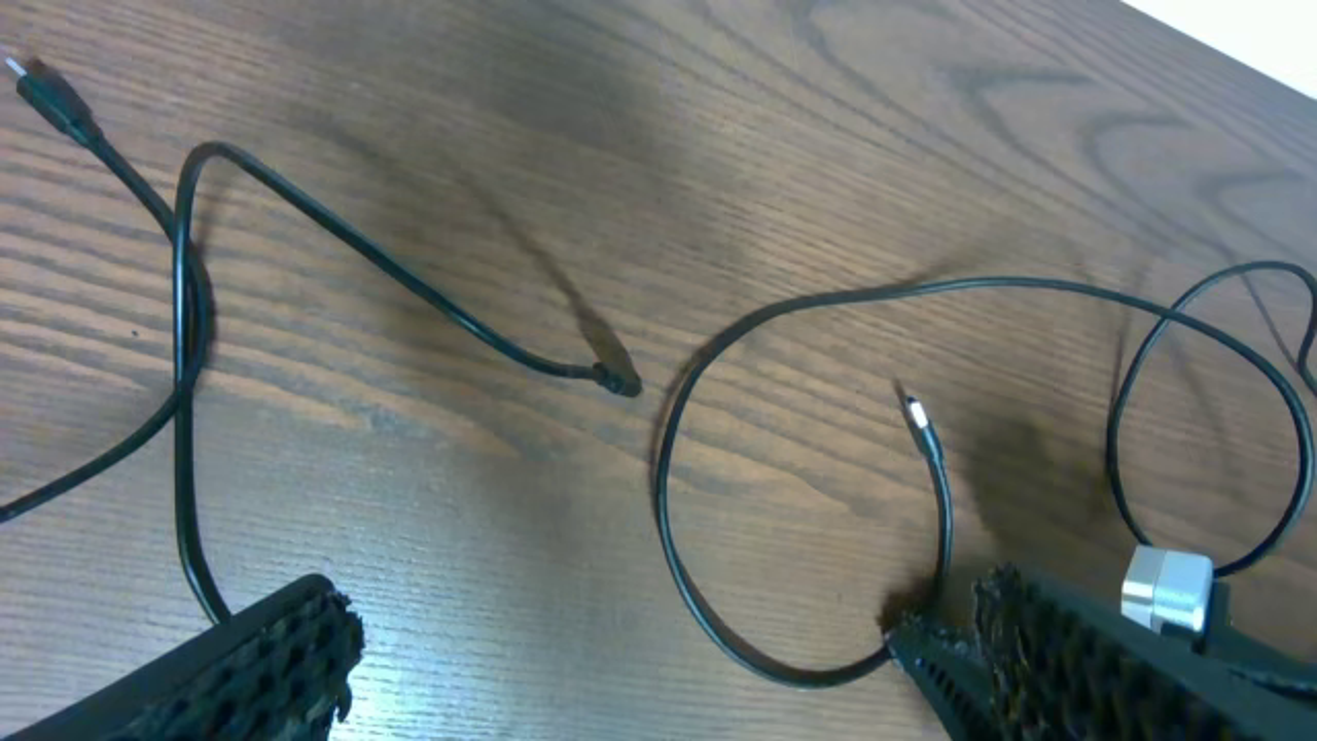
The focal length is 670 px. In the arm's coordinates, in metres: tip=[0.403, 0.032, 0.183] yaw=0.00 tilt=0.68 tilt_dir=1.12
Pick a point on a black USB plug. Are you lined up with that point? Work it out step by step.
Black USB plug: pixel (48, 91)
Spot straight below the gripper: (505, 513)
Error right in the image ≈ -0.164 m
Error up in the image ≈ 0.146 m
Image right, in the arm's axes = (cos(yaw), sin(yaw)) = (cos(0.00), sin(0.00)) = (1.000, 0.000)
Image up, in the arm's axes = (-sin(yaw), cos(yaw)) = (0.000, 1.000)
Move = error right · image right + error up · image up = -0.164 · (1.000, 0.000) + 0.146 · (0.000, 1.000) = (-0.164, 0.146) m
Goal = tip + move = (0.403, 0.032) + (-0.164, 0.146) = (0.239, 0.178) m
Distance to move = √((-0.164)² + 0.146²) = 0.220 m
Lined up (within 0.02 m)? 0.220 ≥ 0.02, so no
